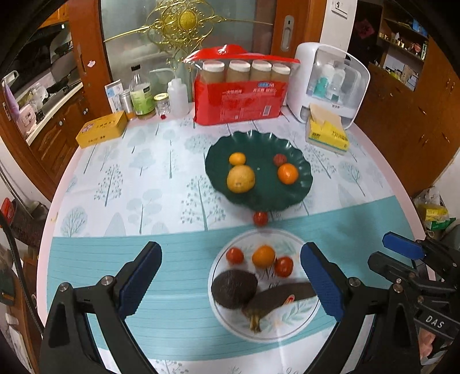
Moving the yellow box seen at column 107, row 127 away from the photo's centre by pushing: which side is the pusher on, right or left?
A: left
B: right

B: right

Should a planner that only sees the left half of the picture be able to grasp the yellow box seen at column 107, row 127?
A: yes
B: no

A: yes

